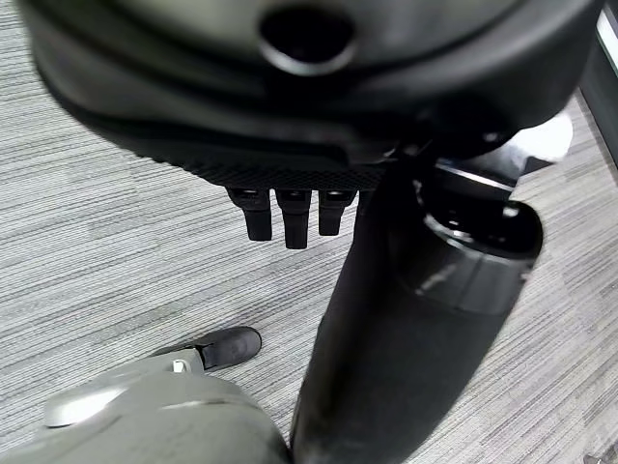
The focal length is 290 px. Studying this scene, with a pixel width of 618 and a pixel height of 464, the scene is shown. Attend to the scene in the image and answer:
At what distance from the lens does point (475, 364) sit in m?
0.064

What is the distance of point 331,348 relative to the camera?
76 mm

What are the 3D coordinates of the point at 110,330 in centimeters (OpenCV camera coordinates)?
(-37.4, 15.4, 51.8)

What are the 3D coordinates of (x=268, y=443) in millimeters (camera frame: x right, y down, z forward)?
(-24, 91, 134)

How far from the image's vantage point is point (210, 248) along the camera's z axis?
1.886 ft

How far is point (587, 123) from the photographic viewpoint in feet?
3.229

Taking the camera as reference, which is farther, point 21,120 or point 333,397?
point 21,120

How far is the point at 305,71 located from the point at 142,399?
178 mm

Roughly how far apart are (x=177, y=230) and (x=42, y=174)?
247 mm

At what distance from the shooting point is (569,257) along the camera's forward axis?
0.862 m

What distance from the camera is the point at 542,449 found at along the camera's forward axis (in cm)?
72.2

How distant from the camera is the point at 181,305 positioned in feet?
1.799

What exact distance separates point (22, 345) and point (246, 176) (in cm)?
65.4

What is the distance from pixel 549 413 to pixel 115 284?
1.048 metres

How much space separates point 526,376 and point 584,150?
0.763 meters

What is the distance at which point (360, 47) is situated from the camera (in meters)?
0.043

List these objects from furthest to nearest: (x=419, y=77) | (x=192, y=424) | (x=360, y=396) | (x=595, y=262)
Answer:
1. (x=595, y=262)
2. (x=192, y=424)
3. (x=360, y=396)
4. (x=419, y=77)

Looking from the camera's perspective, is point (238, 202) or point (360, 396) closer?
point (360, 396)

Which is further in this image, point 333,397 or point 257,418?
point 257,418

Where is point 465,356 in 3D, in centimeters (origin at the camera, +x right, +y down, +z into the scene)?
(3.0, 2.3, 6.0)

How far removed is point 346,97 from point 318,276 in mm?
582

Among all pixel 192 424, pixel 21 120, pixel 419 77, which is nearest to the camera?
pixel 419 77

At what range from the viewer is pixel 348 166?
67 millimetres
